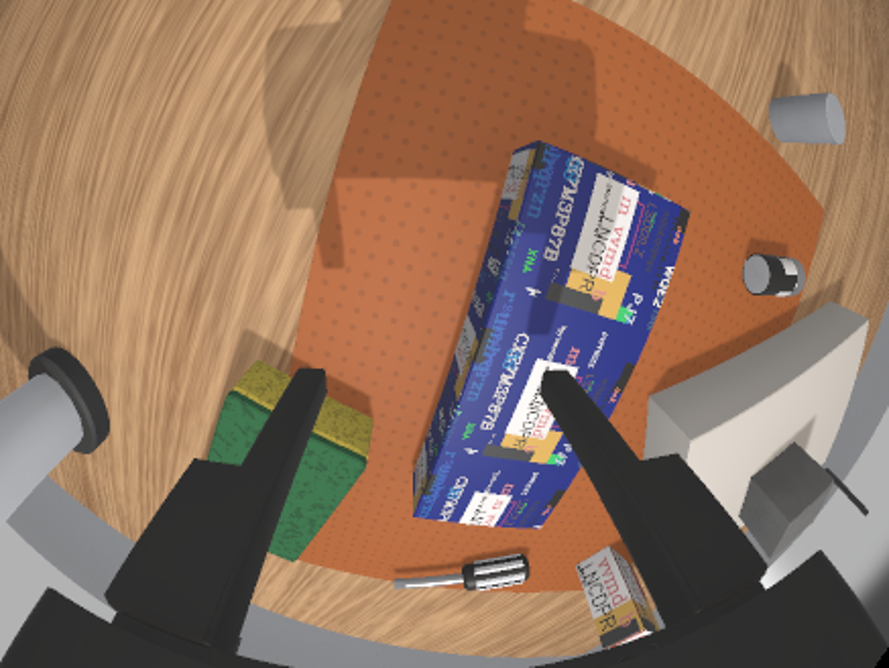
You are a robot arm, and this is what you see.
In the left-right direction, the screwdriver is displaced from the claw by 44 mm right.
The lateral move that lines the hand up with the cube at [769, 489] is 240 mm right.
Compared with the fingertips, pixel [88, 202] sits off to the side by 206 mm left.
The move that takes the tool tip to the box at [761, 404], in its own frame, is 200 mm right, 33 mm down and 11 mm forward.
The side of the gripper that the box at [542, 316] is on is the right.
The move that takes the tool tip to the battery, in its own frame, is 207 mm right, 39 mm up and 33 mm forward.
The separation between the fingertips and the sponge at [320, 465] measures 82 mm.
